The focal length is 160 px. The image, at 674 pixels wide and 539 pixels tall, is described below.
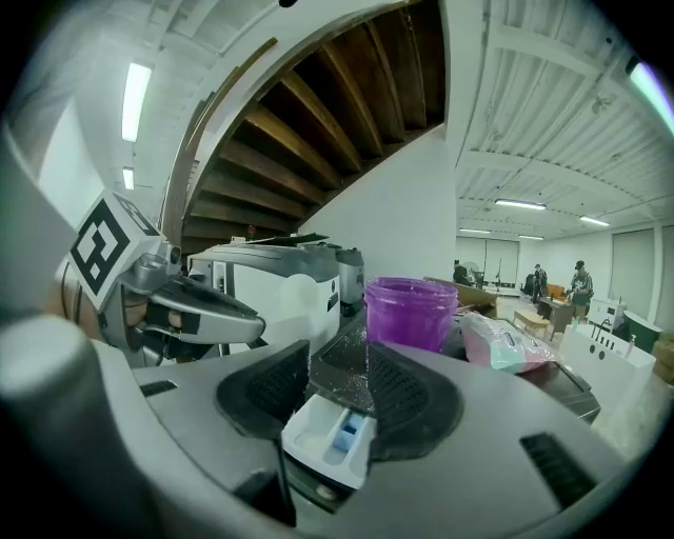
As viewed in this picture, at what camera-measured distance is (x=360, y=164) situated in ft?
4.987

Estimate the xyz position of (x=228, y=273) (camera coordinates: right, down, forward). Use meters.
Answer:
(-0.373, 0.032, 0.482)

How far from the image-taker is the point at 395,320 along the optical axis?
0.223 meters

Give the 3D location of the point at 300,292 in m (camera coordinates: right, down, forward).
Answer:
(-0.116, 0.090, 0.492)

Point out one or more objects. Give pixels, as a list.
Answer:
- pulled-out white detergent drawer (328,433)

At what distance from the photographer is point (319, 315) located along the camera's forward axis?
1.827ft

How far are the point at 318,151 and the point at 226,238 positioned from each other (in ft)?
4.125

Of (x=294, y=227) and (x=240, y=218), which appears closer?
(x=240, y=218)

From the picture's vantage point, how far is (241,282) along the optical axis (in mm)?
471

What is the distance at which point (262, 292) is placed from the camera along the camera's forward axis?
0.465 m

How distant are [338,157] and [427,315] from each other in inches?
60.35

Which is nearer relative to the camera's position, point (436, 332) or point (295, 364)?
point (295, 364)

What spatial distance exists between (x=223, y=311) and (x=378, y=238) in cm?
159.8

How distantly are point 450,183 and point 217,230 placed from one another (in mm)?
2353

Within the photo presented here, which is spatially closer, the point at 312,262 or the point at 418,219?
the point at 312,262

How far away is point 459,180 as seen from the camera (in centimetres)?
236.7

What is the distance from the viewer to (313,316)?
525 millimetres

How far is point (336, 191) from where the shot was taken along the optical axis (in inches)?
67.07
